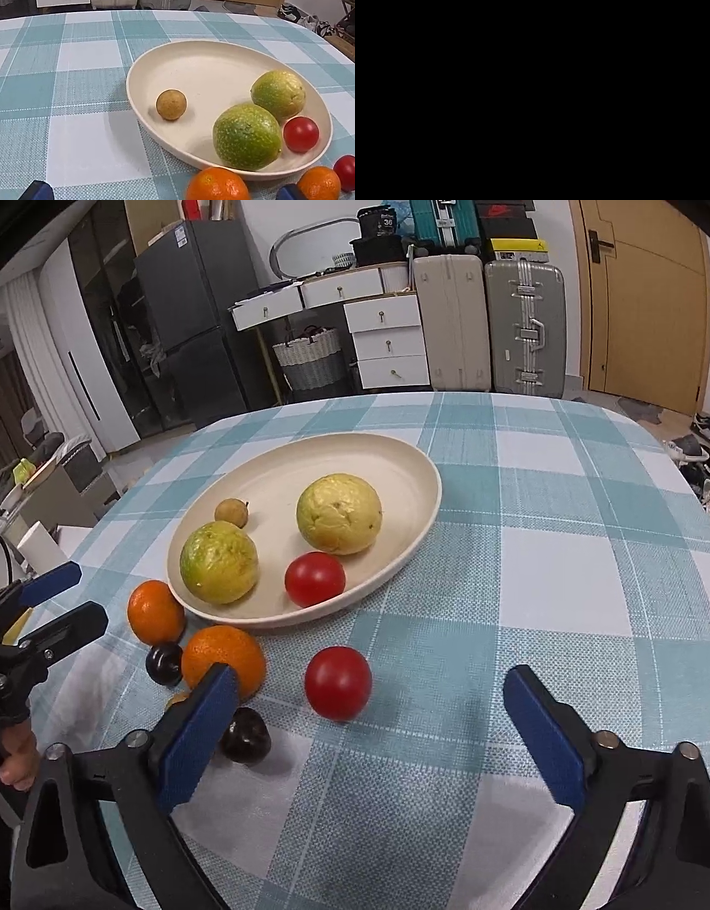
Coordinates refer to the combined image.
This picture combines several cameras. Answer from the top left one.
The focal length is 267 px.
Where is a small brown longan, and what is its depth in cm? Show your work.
Location: (171, 104)
Edges: (160, 116), (182, 93)
Apparent span = √((182 - 160)² + (116 - 93)²) = 32 px
Actual span ≈ 2.7 cm
Depth = focal length · actual span / apparent span = 267 · 2.7 / 32 = 22.5 cm
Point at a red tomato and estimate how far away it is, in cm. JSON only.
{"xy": [300, 133], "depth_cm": 20.0}
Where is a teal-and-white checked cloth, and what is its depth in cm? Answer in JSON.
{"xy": [41, 103], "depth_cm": 23.7}
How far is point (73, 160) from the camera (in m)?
0.19
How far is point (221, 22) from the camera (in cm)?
45.5
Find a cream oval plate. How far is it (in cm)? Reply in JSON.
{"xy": [197, 60], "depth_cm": 31.0}
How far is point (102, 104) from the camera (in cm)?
24.5
